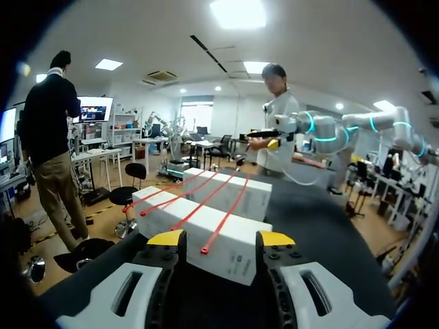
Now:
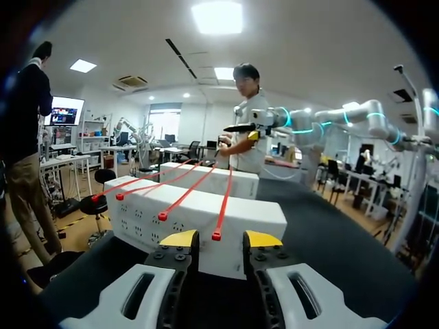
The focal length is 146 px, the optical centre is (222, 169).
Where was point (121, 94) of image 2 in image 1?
[151, 88]
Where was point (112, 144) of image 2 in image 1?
[143, 135]
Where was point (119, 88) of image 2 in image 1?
[148, 83]
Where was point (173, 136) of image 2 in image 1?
[205, 128]
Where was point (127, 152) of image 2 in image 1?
[159, 143]
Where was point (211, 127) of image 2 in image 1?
[244, 119]
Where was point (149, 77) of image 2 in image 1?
[179, 72]
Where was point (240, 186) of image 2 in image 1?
[253, 196]
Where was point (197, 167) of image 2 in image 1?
[216, 175]
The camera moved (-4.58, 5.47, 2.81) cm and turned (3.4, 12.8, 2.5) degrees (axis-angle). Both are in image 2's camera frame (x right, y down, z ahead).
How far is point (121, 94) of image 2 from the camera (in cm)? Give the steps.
Match in image 1: (151, 88)
Lens distortion: too large to triangulate
Estimated depth ≈ 355.7 cm
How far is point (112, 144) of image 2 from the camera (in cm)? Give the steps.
Match in image 1: (143, 135)
Lens distortion: too large to triangulate
Estimated depth ≈ 391.1 cm
